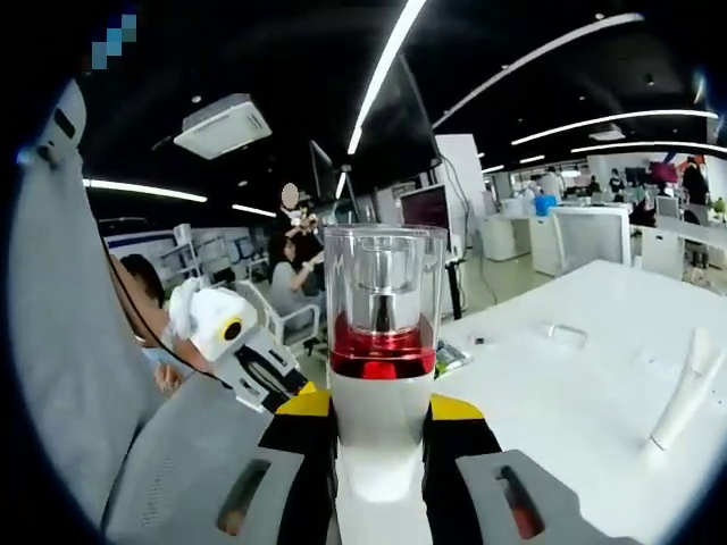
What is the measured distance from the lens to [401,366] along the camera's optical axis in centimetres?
7.8

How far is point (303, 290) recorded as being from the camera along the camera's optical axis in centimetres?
173.6

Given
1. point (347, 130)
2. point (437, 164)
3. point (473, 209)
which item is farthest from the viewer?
point (473, 209)

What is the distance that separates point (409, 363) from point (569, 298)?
2.343 feet

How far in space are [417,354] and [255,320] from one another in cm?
20.0

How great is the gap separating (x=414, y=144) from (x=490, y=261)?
352.8cm

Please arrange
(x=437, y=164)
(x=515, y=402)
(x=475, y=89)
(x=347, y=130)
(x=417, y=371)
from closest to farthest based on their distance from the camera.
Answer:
(x=417, y=371) → (x=515, y=402) → (x=437, y=164) → (x=475, y=89) → (x=347, y=130)

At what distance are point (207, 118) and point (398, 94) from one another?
2.244 m

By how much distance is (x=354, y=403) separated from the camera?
79 millimetres

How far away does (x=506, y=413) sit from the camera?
29.0 cm

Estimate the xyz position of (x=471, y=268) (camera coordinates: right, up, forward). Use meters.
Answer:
(1.460, 0.251, 3.582)

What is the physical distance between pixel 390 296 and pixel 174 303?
211 mm

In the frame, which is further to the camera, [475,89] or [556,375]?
[475,89]

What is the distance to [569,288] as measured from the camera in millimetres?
591

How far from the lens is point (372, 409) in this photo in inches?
3.08

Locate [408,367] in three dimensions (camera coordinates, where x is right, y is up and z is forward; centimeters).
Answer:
(1.0, -2.9, 7.9)

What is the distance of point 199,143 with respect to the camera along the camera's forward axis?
178.7cm

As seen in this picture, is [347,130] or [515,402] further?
[347,130]

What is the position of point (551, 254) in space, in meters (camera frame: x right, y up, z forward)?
(2.082, 0.358, 2.348)

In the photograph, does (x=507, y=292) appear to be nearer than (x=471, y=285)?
Yes

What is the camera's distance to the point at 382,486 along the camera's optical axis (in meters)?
0.089

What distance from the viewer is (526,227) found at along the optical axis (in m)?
3.365

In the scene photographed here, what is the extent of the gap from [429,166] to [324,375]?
1.643 m
